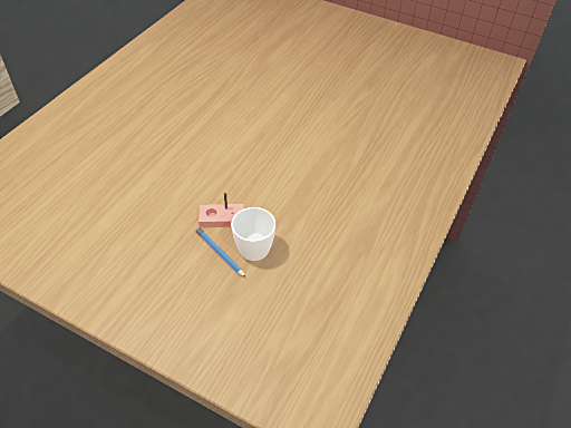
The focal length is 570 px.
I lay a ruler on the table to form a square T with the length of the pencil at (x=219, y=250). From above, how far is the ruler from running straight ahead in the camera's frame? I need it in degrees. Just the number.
48
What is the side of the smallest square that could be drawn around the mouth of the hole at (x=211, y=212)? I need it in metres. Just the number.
0.018
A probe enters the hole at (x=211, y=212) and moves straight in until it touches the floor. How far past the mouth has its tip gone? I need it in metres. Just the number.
0.010
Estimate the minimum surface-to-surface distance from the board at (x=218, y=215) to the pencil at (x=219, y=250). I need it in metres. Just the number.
0.006
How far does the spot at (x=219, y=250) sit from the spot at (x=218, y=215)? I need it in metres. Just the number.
0.064
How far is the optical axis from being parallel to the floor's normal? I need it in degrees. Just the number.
41
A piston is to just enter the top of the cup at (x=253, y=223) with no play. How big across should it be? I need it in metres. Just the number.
0.060
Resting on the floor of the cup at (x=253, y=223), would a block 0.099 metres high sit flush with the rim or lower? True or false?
false
